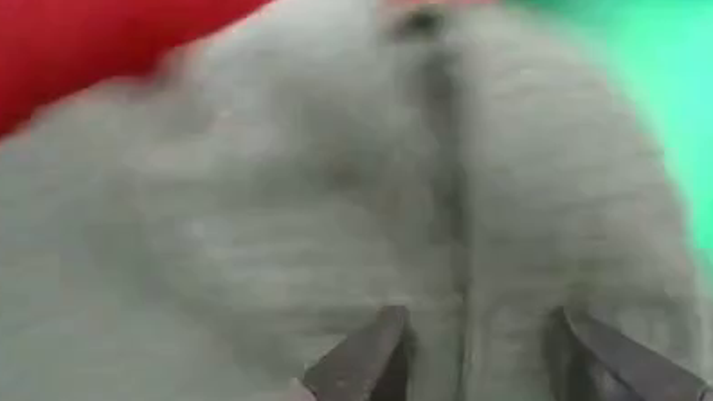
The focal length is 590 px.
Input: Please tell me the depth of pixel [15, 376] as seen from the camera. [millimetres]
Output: 151 mm.
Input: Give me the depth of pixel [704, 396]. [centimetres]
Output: 6.5 cm.
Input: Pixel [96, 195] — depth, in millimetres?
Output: 173 mm.
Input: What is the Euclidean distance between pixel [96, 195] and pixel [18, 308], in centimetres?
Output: 3.6 cm.
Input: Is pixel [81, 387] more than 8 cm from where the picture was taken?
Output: Yes.
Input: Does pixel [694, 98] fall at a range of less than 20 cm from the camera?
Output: No.
